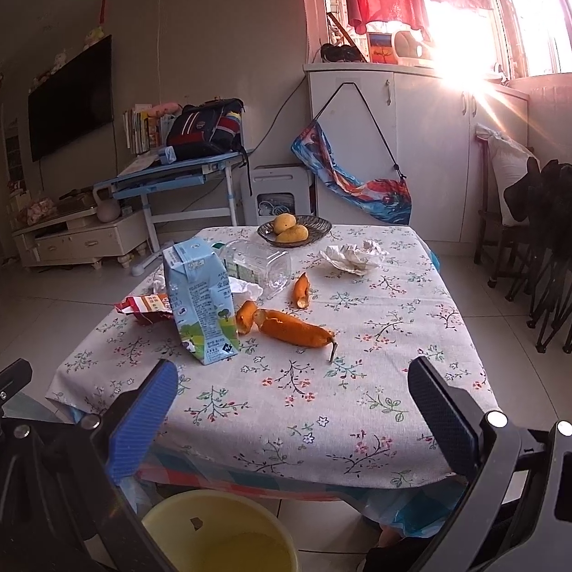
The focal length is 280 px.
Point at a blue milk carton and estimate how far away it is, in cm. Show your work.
Position in the image: (201, 307)
Endpoints: (171, 309), (232, 292)
Apparent size = sqrt((232 - 171)**2 + (309 - 292)**2) = 63 px
Actual size ~ 5.9 cm
Distance = focal length * actual size / apparent size = 280 * 5.9 / 63 = 26.2 cm
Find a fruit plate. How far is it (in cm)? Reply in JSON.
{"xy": [316, 230], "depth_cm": 56.2}
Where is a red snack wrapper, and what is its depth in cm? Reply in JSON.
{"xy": [143, 307], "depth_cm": 28.6}
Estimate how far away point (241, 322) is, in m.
0.315
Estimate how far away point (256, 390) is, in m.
0.244
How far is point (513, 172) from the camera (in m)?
0.898
